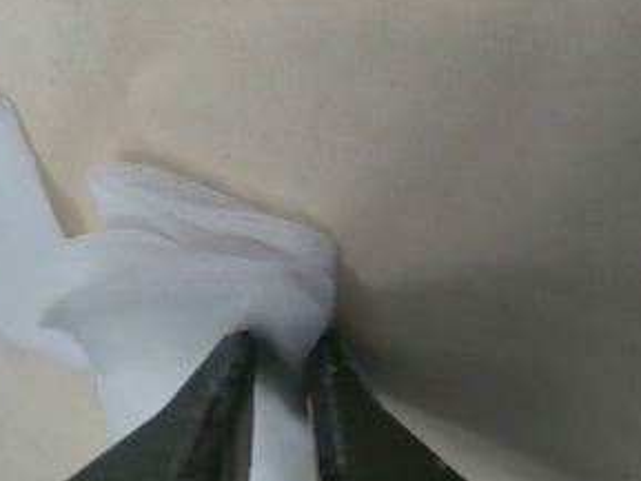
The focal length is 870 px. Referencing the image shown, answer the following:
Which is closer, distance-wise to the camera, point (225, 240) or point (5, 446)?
point (225, 240)

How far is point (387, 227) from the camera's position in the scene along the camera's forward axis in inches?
4.70

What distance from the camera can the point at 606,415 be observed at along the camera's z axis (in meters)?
0.119

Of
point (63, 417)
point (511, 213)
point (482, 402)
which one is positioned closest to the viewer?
point (511, 213)

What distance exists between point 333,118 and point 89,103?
0.153ft

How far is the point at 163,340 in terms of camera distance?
0.530 feet

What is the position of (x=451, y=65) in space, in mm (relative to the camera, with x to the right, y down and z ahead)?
(15, -20, 99)

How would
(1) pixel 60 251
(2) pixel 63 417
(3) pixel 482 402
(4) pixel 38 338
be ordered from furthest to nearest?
(2) pixel 63 417, (4) pixel 38 338, (1) pixel 60 251, (3) pixel 482 402

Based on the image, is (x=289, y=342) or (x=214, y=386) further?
(x=289, y=342)

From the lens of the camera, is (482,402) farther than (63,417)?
No

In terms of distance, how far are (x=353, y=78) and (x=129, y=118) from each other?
4.4 cm

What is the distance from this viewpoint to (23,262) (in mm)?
181

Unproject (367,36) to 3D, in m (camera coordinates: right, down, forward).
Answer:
(0.006, -0.025, 0.103)

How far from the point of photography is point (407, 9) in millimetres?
98

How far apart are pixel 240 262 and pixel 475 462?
0.162 feet

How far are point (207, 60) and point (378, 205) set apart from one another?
0.031 metres

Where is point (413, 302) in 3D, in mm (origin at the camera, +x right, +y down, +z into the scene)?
(13, 9, 126)

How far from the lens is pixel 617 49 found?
0.292 ft

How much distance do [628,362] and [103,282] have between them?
9.5cm

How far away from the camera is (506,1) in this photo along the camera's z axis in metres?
0.091

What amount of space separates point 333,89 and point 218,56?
18 millimetres

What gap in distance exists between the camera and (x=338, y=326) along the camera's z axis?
0.455 feet

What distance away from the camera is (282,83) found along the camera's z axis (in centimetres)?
11.5
